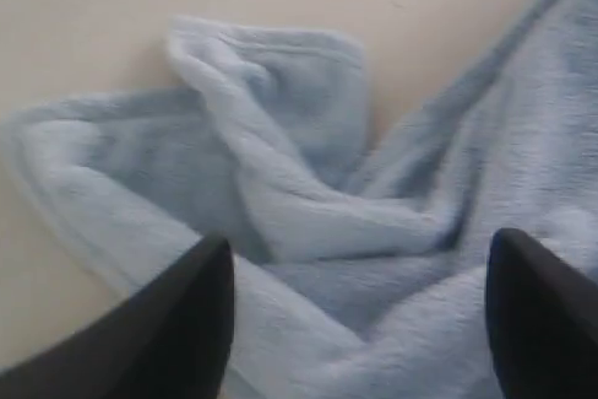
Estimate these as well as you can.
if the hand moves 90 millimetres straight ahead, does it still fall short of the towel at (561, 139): yes
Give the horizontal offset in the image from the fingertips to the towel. Approximately 102 millimetres right.
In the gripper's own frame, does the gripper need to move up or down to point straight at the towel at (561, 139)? Shift down.
